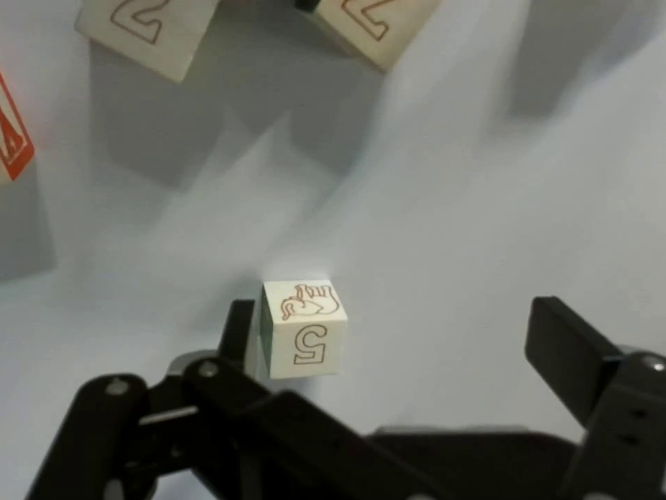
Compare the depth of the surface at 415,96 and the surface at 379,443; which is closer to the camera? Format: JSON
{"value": "surface at 379,443"}
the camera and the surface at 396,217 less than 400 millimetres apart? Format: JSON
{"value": true}
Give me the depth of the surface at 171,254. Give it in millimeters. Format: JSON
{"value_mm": 204}
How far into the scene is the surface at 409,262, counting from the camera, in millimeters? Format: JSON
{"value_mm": 233}
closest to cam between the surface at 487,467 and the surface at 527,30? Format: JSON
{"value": "surface at 487,467"}
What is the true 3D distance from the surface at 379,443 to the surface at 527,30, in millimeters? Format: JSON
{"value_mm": 168}
